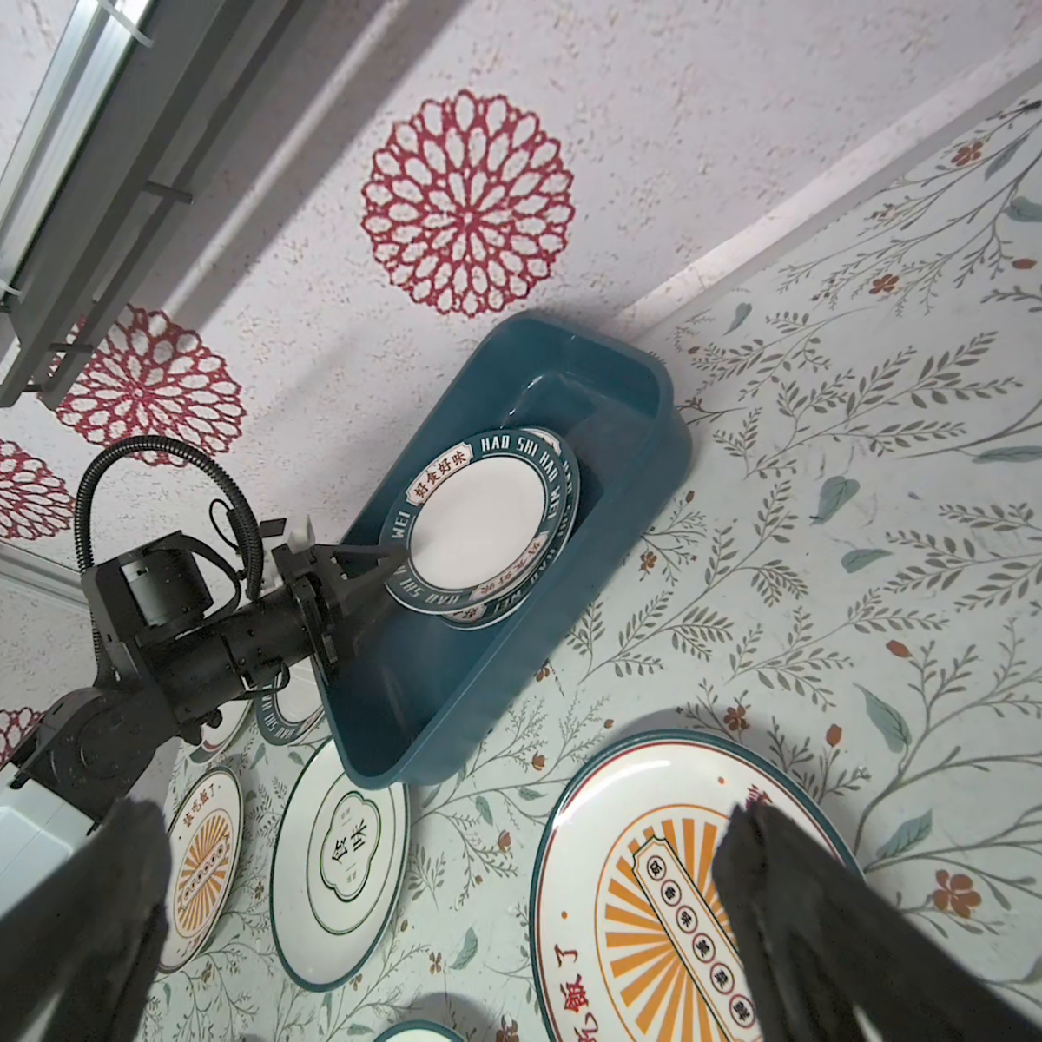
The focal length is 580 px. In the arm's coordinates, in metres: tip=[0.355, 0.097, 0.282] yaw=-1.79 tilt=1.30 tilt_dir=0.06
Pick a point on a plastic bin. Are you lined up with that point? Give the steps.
Plastic bin: pixel (413, 703)
Going straight down, the gripper lands at: (910, 961)
Offset right in the image ~ -0.292 m
Offset up in the image ~ 0.190 m
Image right, in the arm's axes = (cos(yaw), sin(yaw)) = (cos(-1.79), sin(-1.79)) = (-0.217, -0.976)
Image up, in the arm's axes = (-sin(yaw), cos(yaw)) = (0.976, -0.217)
Move = offset right * image right + offset up * image up = -0.292 * (-0.217, -0.976) + 0.190 * (0.976, -0.217) = (0.249, 0.244) m
Target = tip + move = (0.355, 0.097) + (0.249, 0.244) = (0.604, 0.341) m
Distance to move = sqrt(0.249**2 + 0.244**2) = 0.349 m
Lined up (within 0.02 m)? 0.349 >= 0.02, so no
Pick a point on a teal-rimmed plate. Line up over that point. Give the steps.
Teal-rimmed plate: pixel (477, 515)
Going straight down, the gripper lands at: (910, 961)
Offset right in the image ~ -0.196 m
Offset up in the image ~ 0.323 m
Image right, in the arm's axes = (cos(yaw), sin(yaw)) = (cos(-1.79), sin(-1.79)) = (-0.217, -0.976)
Image up, in the arm's axes = (-sin(yaw), cos(yaw)) = (0.976, -0.217)
Move = offset right * image right + offset up * image up = -0.196 * (-0.217, -0.976) + 0.323 * (0.976, -0.217) = (0.358, 0.121) m
Target = tip + move = (0.355, 0.097) + (0.358, 0.121) = (0.713, 0.218) m
Distance to move = sqrt(0.358**2 + 0.121**2) = 0.378 m
Lined up before moving (within 0.02 m)? 0.378 >= 0.02, so no
